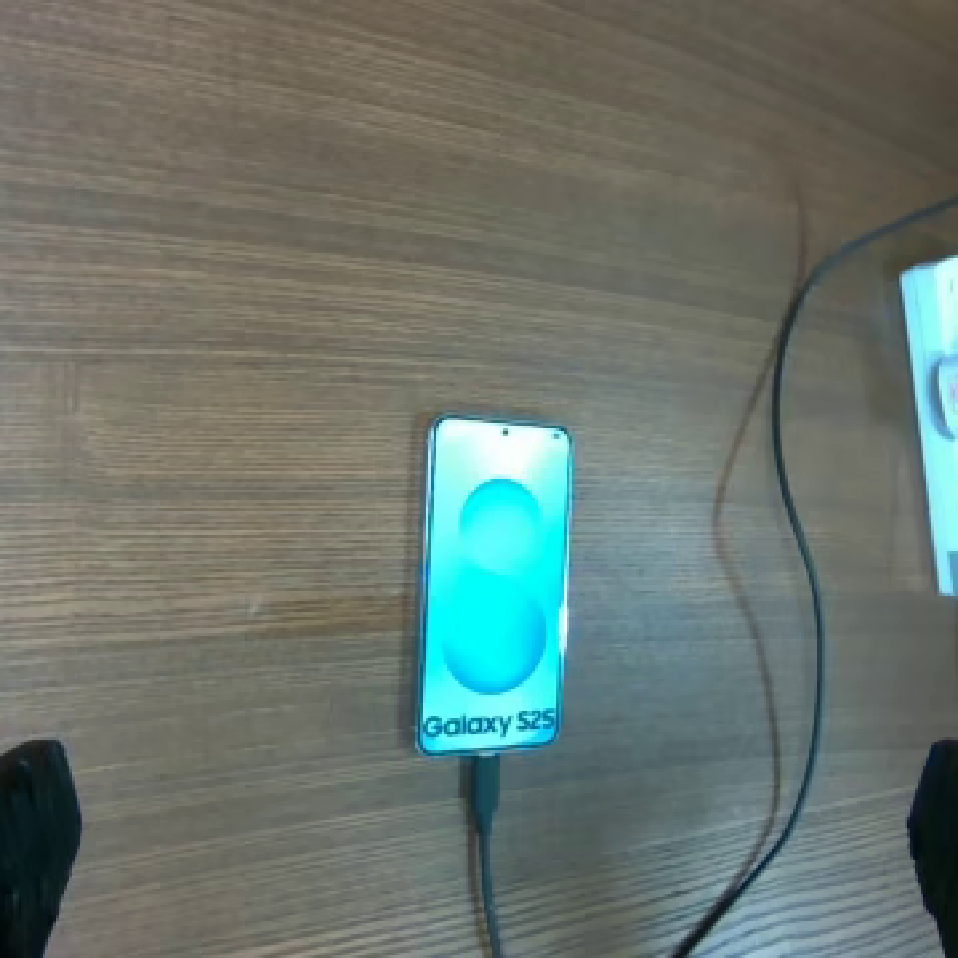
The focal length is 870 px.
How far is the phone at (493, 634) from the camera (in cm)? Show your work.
True span ≈ 14.5 cm
Edges: (489, 751), (501, 421)
Apparent span = √((501 - 489)² + (751 - 421)²) = 330 px
Depth = focal length × true span / apparent span = 870 × 14.5 / 330 = 38.2 cm
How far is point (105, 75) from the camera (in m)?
0.319
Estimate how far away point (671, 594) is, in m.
0.439
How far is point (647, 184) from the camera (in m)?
0.436
